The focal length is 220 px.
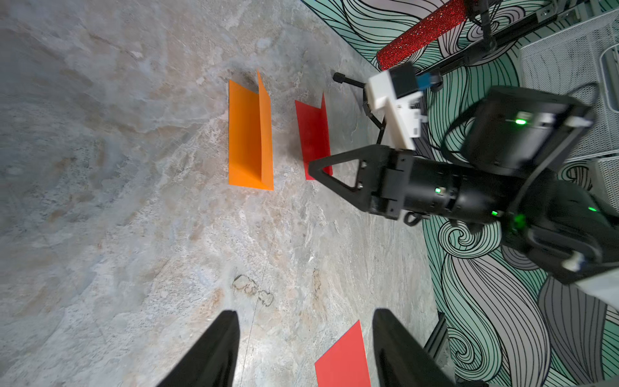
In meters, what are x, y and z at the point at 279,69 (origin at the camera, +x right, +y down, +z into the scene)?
(-0.039, -0.181, 0.329)

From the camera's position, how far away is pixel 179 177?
206 mm

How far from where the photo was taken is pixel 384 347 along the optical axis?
0.271ft

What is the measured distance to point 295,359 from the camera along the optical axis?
0.871 ft

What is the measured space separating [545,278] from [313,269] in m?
0.676

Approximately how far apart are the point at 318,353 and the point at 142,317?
0.219m

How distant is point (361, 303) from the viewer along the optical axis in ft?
1.265

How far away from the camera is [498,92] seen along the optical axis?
0.637 ft

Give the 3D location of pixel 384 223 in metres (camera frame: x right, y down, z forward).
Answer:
(0.183, 0.056, 0.502)

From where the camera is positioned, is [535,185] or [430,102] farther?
[430,102]

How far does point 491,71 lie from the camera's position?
624mm

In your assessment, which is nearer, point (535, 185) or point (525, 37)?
point (535, 185)

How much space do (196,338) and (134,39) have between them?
25.9 centimetres

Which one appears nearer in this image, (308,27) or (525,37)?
(308,27)

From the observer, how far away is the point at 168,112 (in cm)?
20.8

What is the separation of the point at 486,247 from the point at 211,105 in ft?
2.609

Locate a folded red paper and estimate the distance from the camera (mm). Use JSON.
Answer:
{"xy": [313, 134], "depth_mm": 360}

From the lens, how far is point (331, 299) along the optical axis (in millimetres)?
329
